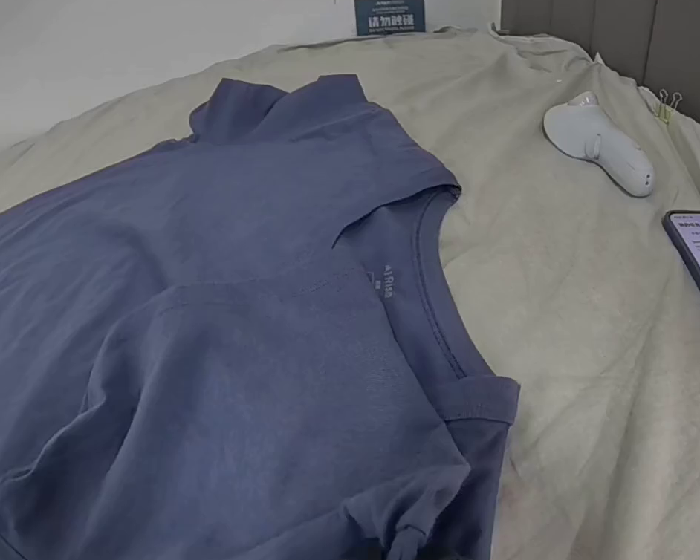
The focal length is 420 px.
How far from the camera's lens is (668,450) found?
0.14 m

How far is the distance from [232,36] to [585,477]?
1196 millimetres

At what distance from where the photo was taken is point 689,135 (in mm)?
299

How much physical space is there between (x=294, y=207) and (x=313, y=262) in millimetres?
70

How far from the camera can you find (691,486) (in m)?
0.12

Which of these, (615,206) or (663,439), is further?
(615,206)

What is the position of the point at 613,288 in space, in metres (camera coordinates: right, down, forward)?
(0.149, 0.000, 0.210)

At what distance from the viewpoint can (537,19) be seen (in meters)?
0.68

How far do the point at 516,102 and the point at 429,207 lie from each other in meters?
0.23

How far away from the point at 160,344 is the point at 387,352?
0.11 metres

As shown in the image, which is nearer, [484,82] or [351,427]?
[351,427]

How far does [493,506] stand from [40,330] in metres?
0.30

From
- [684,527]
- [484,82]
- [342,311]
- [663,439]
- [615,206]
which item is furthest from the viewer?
[484,82]

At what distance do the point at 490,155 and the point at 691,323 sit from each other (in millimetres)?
206

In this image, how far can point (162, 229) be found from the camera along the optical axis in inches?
11.90

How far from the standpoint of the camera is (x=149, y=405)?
17.3 cm

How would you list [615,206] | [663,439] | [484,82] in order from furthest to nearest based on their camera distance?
[484,82], [615,206], [663,439]

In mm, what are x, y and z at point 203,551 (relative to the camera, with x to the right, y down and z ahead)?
(-62, 103, 138)

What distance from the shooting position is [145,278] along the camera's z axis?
26.2 centimetres

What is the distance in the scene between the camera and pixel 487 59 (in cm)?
55.9

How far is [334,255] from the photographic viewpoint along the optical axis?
0.25m

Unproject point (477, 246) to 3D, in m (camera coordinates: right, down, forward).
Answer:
(0.077, -0.022, 0.251)

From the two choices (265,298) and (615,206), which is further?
(615,206)
